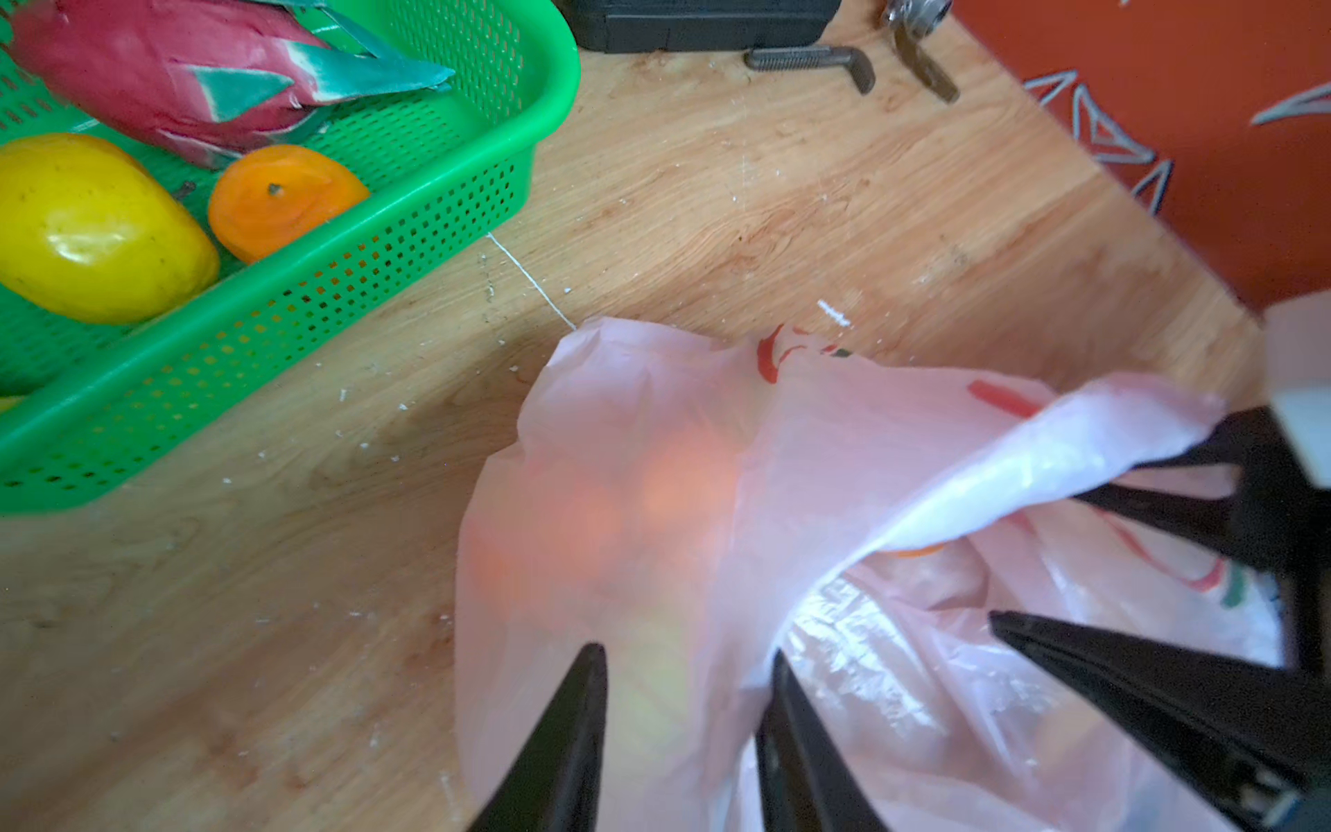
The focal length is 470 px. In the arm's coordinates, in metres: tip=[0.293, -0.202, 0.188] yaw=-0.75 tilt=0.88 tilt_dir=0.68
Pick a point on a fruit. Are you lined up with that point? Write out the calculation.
Fruit: pixel (284, 188)
Going straight down, the gripper lands at: (616, 634)
Offset right in the picture ≈ -0.183 m
Offset up in the picture ≈ 0.198 m
Picture right, in the arm's axes = (cos(yaw), sin(yaw)) = (cos(-0.75), sin(-0.75)) = (0.732, -0.682)
Picture up, in the arm's axes = (-sin(yaw), cos(yaw)) = (0.682, 0.732)
Move = offset right × picture right + offset up × picture up = -0.183 × (0.732, -0.682) + 0.198 × (0.682, 0.732) = (0.001, 0.270) m
New position = tip + move = (0.293, -0.202) + (0.001, 0.270) = (0.294, 0.068) m
Length of the move = √(0.001² + 0.270²) = 0.270 m
Lined up (within 0.02 m)? 0.270 ≥ 0.02, so no
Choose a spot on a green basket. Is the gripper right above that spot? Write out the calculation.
Green basket: pixel (127, 388)
Going straight down, the gripper lands at: (616, 634)
Offset right in the picture ≈ -0.180 m
Offset up in the picture ≈ 0.078 m
Picture right, in the arm's axes = (cos(yaw), sin(yaw)) = (cos(-0.75), sin(-0.75)) = (0.732, -0.682)
Picture up, in the arm's axes = (-sin(yaw), cos(yaw)) = (0.682, 0.732)
Move = offset right × picture right + offset up × picture up = -0.180 × (0.732, -0.682) + 0.078 × (0.682, 0.732) = (-0.079, 0.180) m
New position = tip + move = (0.293, -0.202) + (-0.079, 0.180) = (0.214, -0.022) m
Length of the move = √((-0.079)² + 0.180²) = 0.197 m
Lined up (within 0.02 m)? 0.197 ≥ 0.02, so no
